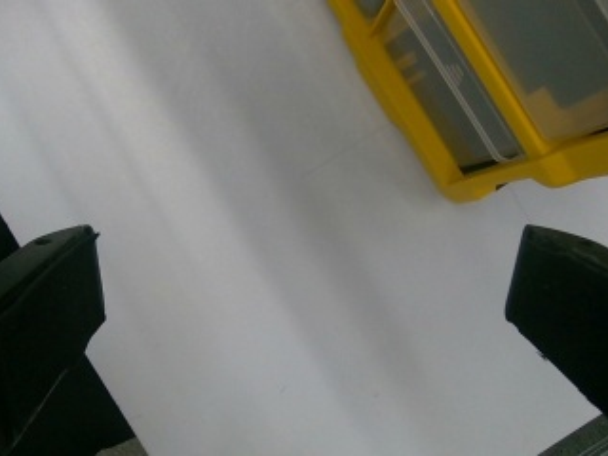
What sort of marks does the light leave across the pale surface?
Soft, diagonal shadowy bands
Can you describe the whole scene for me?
A gripper's two black fingers reach in from the left and right over a whitish surface that is mostly empty. In the upper right corner sits part of a yellow-framed container with see-through panels. Dark areas show at the lower corners, beyond the edges of the pale surface.
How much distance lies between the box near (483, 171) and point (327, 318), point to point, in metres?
0.149 m or so.
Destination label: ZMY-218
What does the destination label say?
ZMY-218
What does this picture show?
It shows a mostly bare, pale surface between two dark gripper fingers, with part of a yellow-framed container with clear panels in the upper right corner.
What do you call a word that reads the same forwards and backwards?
A palindrome
